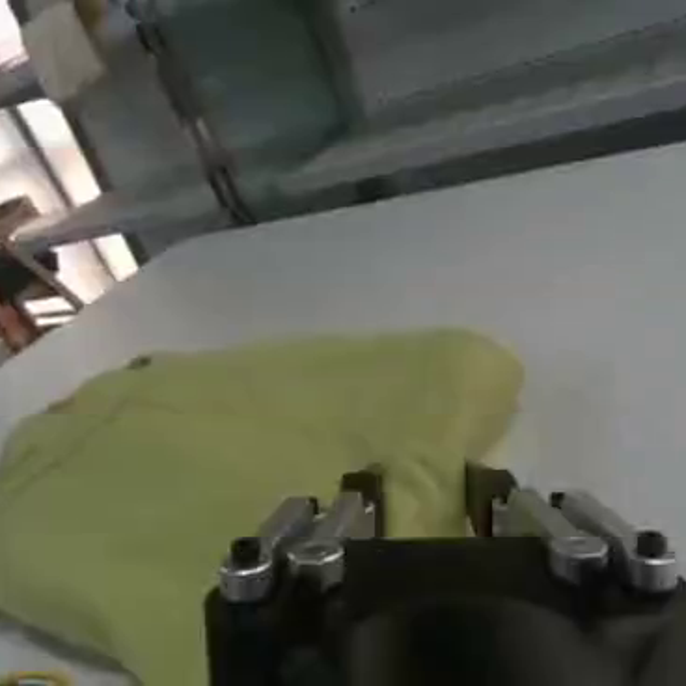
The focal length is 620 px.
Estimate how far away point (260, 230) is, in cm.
66.5
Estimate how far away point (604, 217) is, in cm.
39.3
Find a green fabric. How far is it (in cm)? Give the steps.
Pixel: (68, 575)
Opposite edges: (5, 614), (483, 337)
Apparent size = sqrt((483 - 5)^2 + (614 - 337)^2) = 552 px
True size ≈ 22.4 cm
Depth = focal length * true size / apparent size = 620 * 22.4 / 552 = 25.2 cm
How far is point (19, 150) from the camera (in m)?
2.377
